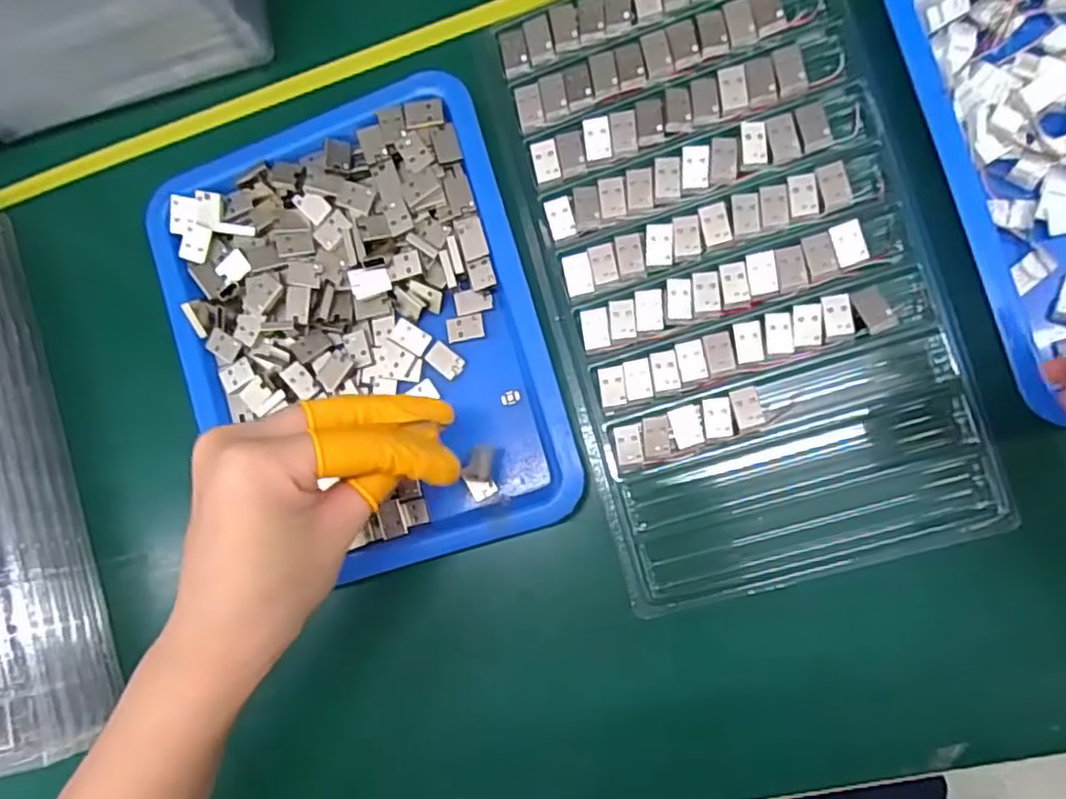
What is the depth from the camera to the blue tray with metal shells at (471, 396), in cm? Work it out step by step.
Opposite edges: (290, 127), (423, 562)
Actual span across the view ~ 21.7 cm
Apparent span = sqrt((423 - 290)**2 + (562 - 127)**2) = 455 px
Focal length ~ 670 px
Depth = focal length * actual span / apparent span = 670 * 21.7 / 455 = 32.0 cm
